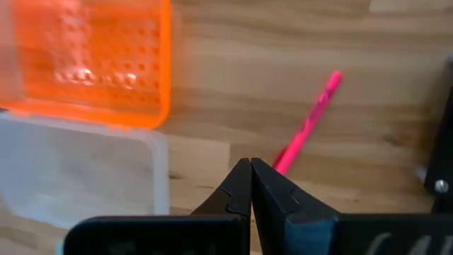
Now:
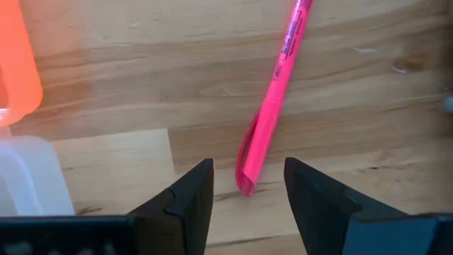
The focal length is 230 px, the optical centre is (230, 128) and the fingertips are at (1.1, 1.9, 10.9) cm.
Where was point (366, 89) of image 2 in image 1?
[360, 150]
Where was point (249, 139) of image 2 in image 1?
[277, 161]
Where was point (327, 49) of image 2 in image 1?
[339, 120]
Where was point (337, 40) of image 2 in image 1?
[348, 116]
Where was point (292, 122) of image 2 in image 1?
[307, 158]
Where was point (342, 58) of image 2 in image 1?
[348, 127]
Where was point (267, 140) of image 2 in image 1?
[288, 165]
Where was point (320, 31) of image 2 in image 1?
[338, 108]
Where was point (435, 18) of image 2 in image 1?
[418, 116]
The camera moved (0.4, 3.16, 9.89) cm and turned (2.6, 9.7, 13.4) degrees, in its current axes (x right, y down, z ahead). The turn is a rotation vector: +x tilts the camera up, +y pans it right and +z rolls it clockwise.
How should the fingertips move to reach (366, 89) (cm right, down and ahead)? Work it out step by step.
In image 1: (360, 150)
Lens distortion: small
Corrected for the turn = (360, 150) rotated by (-2.6, -9.7, -13.4) degrees = (316, 134)
Disparity in x = 316 - 366 = -50 px
Pixels from centre = 316 - 230 = 86 px
Depth = (focal length × move right - pixels from centre × move ahead) / disparity = (230 × 0.4 - 86 × 9.89) / (-50) = (92 - 850.54) / (-50) = -758.54 / (-50) = 15.2 cm
Right of the camera = (x - centre x) × depth / focal length = (366 - 230) × 15.2 / 230 = 9.0 cm
Down from the camera = (y - centre y) × depth / focal length = (89 - 128) × 15.2 / 230 = -2.6 cm
From the fingertips = (right, down, depth) - fingertips = (9.0, -2.6, 15.2) - (1.1, 1.9, 10.9) = (7.9, -4.5, 4.3) cm
Between the fingers? no
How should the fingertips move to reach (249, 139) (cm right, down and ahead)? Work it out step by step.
In image 1: (277, 161)
Lens distortion: small
Corrected for the turn = (277, 161) rotated by (-2.6, -9.7, -13.4) degrees = (245, 164)
Disparity in y = 164 - 139 = 25 px
Pixels from centre = 164 - 128 = 36 px
Depth = (focal length × move down - pixels from centre × move ahead) / disparity = (230 × 3.16 - 36 × 9.89) / 25 = (726.8 - 356.04) / 25 = 370.76 / 25 = 14.8 cm
Right of the camera = (x - centre x) × depth / focal length = (249 - 230) × 14.8 / 230 = 1.2 cm
Down from the camera = (y - centre y) × depth / focal length = (139 - 128) × 14.8 / 230 = 0.7 cm
From the fingertips = (right, down, depth) - fingertips = (1.2, 0.7, 14.8) - (1.1, 1.9, 10.9) = (0.1, -1.2, 3.9) cm
Between the fingers? no
